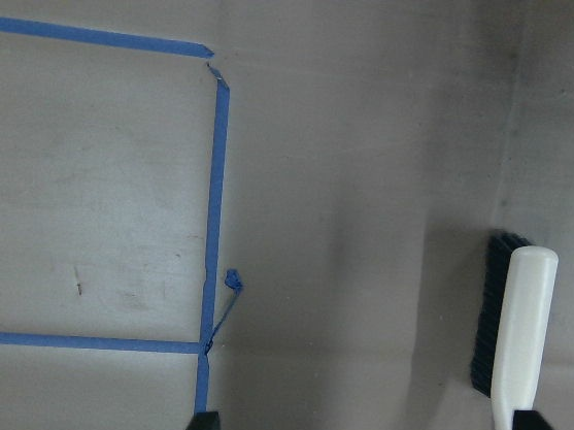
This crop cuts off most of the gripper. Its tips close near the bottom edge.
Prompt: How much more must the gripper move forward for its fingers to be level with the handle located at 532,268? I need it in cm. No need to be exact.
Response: 21 cm

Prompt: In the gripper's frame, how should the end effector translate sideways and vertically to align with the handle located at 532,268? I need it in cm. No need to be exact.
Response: 14 cm to the right; 2 cm up

